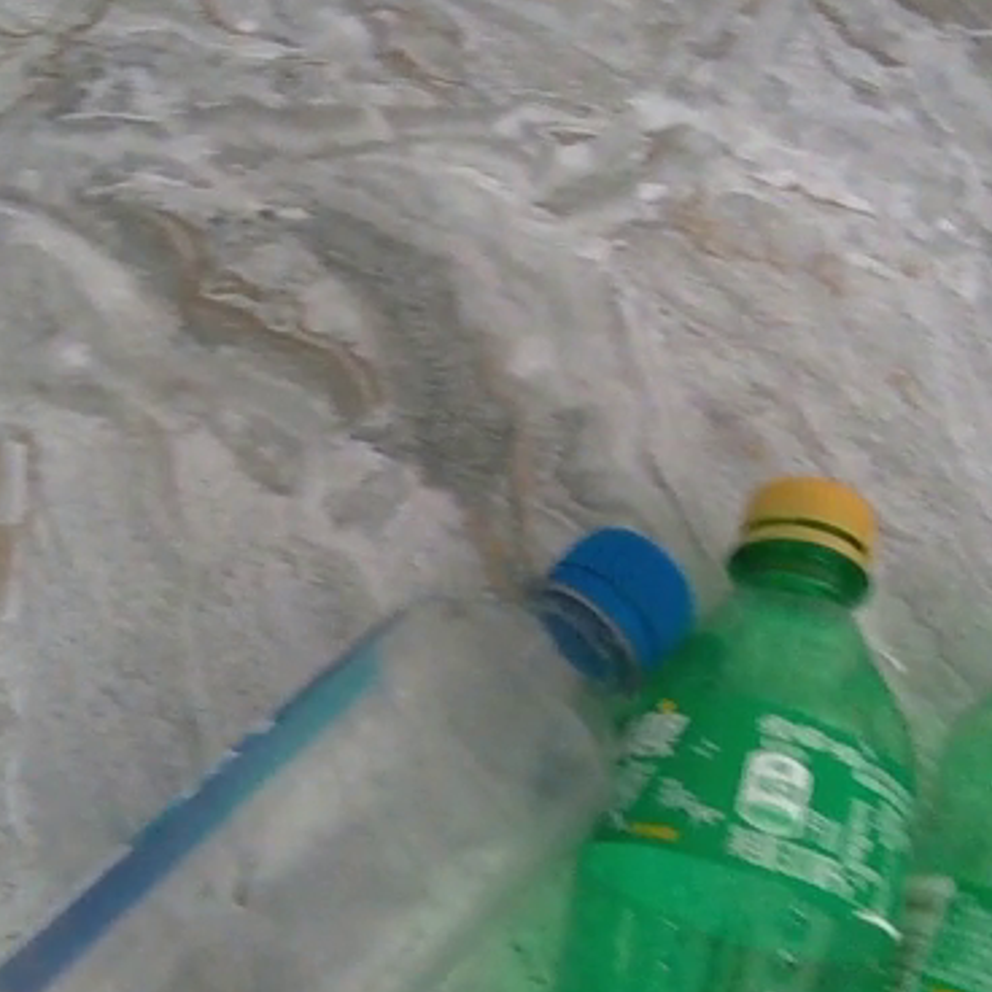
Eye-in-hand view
> Which direction, right or left as seen in the image, should the blue cap at (618, 572) be nudged to get it closer to the yellow cap at (810, 510)?
Right.
> If the camera pans right, does the green bottle at (737, 896) leave the frame later or earlier than whatever is at the centre right now?
Later.
> Someone named the side of the blue cap at (618, 572) that the yellow cap at (810, 510) is on and got it wrong. Which side did they name, left or right?
Left.
